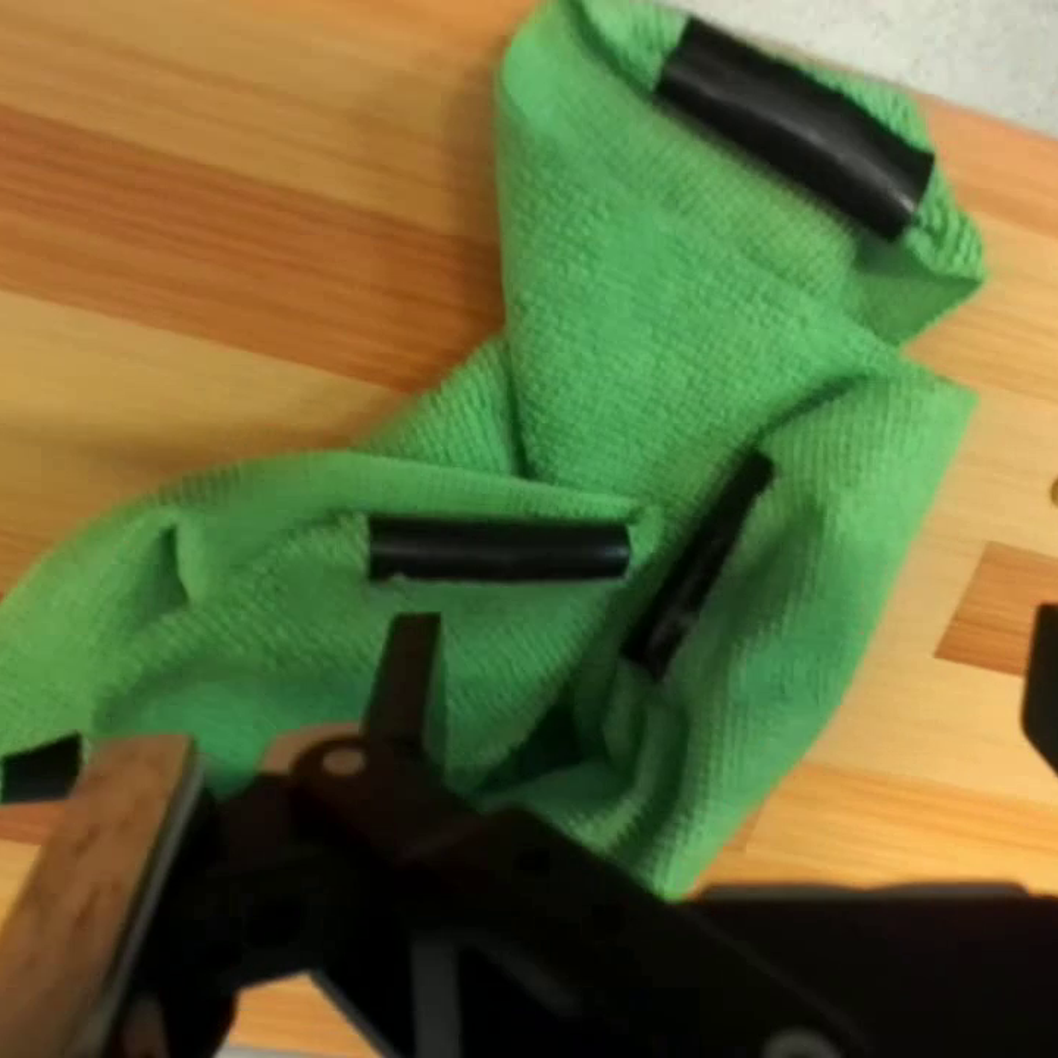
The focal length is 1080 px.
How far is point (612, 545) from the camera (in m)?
0.202
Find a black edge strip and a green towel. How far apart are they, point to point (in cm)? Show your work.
Black edge strip: at (738, 90), depth: about 18.8 cm
Green towel: at (717, 310), depth: about 19.7 cm
Offset in the image plane: about 3.7 cm
Depth offset = 19.7 - 18.8 = 0.9 cm
Straight-line distance = sqrt(offset in the image plane^2 + depth offset^2) = sqrt(3.7^2 + 0.9^2) = 3.8 cm
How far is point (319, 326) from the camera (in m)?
0.212
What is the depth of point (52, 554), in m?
0.187
